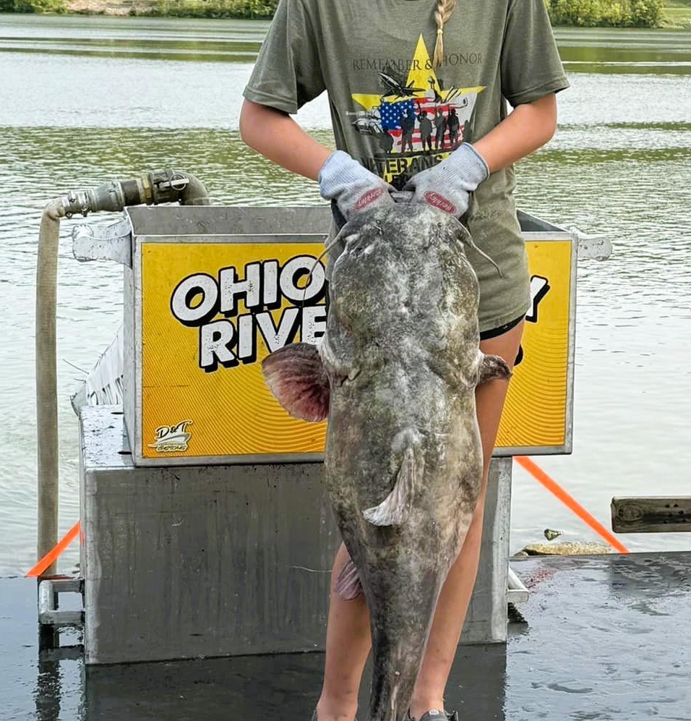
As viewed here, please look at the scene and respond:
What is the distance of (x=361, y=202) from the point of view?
2.84 m

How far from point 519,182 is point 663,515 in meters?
19.3

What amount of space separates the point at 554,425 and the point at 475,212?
102cm

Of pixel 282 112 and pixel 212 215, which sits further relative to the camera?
pixel 212 215

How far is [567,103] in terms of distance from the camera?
3704 centimetres

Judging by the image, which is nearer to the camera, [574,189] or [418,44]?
[418,44]

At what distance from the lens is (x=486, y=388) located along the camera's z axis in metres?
3.07

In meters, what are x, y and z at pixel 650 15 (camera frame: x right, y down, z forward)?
(12.95, -14.63, 59.91)

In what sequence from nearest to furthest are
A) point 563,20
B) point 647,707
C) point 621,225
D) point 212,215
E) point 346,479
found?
point 346,479
point 647,707
point 212,215
point 621,225
point 563,20

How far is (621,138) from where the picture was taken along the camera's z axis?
29.9 meters

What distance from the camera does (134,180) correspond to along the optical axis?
4.33 meters

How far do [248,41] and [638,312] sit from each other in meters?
46.6

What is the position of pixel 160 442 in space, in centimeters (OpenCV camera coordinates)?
(-46, 21, 364)

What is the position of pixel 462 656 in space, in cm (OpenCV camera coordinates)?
(31, 77, 378)

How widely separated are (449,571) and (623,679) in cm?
79

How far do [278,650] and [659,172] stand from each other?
22010mm

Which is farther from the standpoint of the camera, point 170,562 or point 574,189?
point 574,189

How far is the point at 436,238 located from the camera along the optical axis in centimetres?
286

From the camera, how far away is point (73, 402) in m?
4.94

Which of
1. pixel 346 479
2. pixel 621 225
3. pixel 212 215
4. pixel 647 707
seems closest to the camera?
pixel 346 479

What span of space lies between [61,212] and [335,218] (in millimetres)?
1679

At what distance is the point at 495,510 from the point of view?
12.5 ft

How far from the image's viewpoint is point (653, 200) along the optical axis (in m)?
21.6
